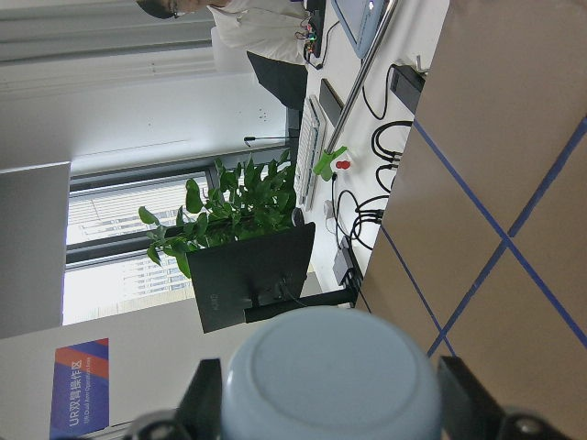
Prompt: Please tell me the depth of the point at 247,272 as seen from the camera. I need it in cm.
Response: 110.0 centimeters or so.

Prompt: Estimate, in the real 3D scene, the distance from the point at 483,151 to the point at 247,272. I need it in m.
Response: 0.720 meters

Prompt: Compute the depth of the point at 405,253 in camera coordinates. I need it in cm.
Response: About 74.9 centimeters.

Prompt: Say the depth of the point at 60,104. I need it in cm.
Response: Maybe 337.1 centimeters.

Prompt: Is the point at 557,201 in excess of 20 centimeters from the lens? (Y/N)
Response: Y

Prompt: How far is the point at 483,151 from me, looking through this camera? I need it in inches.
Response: That's 20.0 inches.

